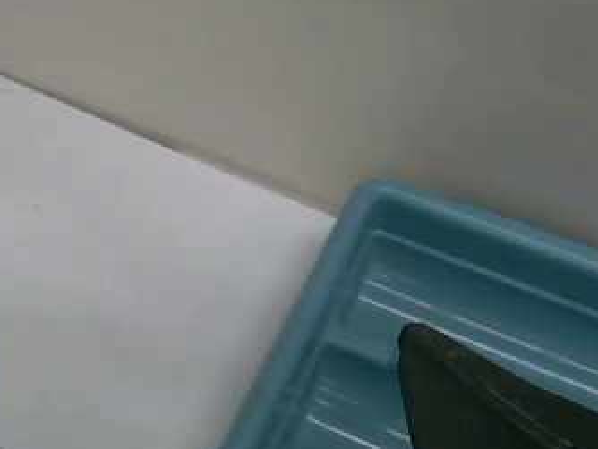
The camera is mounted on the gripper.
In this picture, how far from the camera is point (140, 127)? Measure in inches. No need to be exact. 28 in from the camera.
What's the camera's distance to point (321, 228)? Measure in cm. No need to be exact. Looks like 67 cm.
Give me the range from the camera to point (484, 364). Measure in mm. 119 mm, roughly.
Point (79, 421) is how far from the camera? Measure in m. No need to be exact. Depth: 0.51 m.
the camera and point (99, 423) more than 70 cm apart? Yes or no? No.
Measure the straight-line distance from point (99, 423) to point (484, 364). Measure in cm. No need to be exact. Somewhere around 45 cm.
